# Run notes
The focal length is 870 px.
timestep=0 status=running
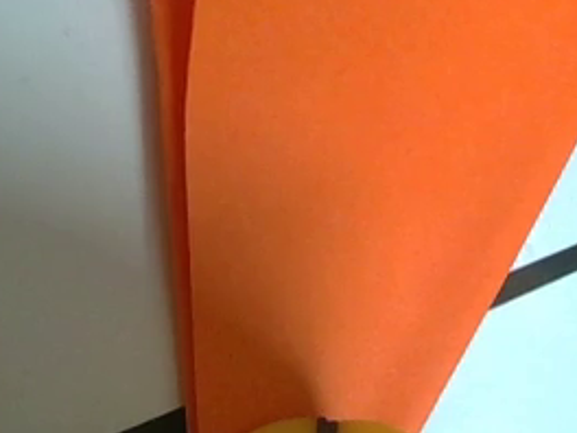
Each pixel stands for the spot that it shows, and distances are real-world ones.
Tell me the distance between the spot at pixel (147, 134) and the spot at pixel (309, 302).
2.6 centimeters
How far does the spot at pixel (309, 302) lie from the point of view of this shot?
9.2 centimeters
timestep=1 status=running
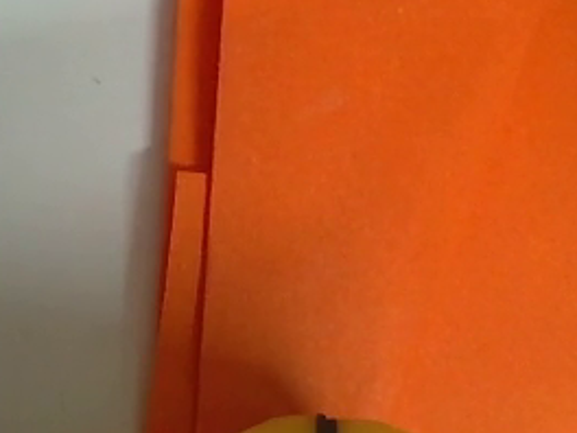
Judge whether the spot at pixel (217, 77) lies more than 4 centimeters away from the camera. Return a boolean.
True
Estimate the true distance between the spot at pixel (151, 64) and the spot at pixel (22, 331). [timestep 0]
2.6 centimeters
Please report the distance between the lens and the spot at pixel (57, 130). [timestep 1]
8.6 centimeters
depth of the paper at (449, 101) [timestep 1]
10.7 centimeters
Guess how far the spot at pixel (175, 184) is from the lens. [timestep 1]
9.1 centimeters
